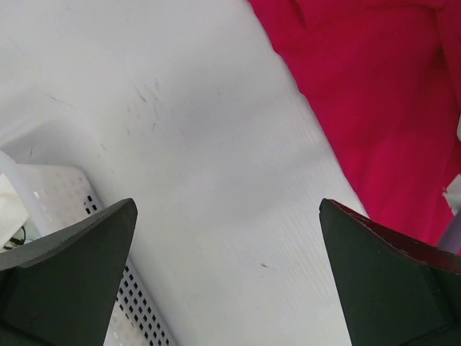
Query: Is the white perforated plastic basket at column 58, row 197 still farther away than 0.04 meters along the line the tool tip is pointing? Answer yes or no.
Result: Yes.
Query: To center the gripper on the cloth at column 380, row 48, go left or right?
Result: Right.
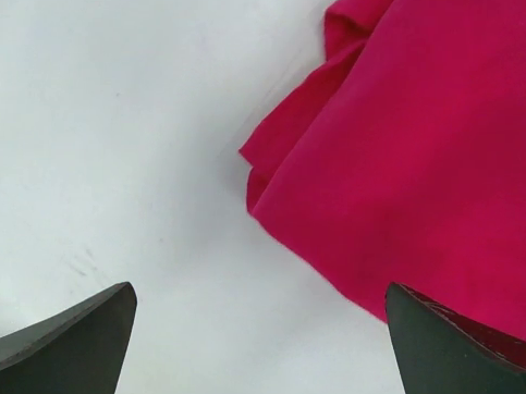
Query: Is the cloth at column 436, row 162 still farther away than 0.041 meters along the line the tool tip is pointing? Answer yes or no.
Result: Yes.
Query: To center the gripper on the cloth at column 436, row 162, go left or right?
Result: Right.
